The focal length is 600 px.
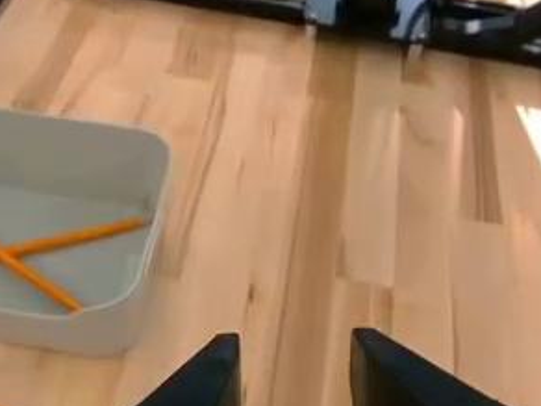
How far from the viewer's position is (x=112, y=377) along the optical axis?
37.3 cm

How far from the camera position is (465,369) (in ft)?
1.34

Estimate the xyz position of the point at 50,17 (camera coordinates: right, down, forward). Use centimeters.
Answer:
(-21.6, -18.1, 59.2)

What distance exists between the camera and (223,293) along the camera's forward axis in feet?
1.39

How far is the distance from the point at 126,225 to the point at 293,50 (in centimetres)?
26.5

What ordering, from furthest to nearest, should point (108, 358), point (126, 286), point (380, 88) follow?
point (380, 88), point (126, 286), point (108, 358)

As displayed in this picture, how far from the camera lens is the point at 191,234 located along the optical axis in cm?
45.1

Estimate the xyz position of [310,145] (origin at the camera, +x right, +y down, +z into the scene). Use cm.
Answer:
(3.3, -4.8, 52.5)

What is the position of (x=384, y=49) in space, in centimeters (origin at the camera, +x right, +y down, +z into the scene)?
(11.3, -15.3, 62.3)

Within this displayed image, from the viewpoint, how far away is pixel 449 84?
23.68 inches

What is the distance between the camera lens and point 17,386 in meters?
0.36

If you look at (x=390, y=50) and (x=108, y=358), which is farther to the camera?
(x=390, y=50)

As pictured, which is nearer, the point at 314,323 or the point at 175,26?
the point at 314,323

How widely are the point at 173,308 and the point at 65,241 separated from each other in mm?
93

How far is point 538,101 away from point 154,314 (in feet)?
1.40

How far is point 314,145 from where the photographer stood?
0.53 meters

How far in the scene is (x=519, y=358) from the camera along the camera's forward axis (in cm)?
42.0

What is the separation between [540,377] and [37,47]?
0.51 m

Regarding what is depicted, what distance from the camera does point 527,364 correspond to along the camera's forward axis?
419 millimetres

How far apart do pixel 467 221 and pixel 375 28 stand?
8.93 inches

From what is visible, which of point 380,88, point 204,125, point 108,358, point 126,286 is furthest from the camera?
point 380,88

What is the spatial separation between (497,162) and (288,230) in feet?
0.68

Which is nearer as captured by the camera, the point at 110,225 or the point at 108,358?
the point at 108,358
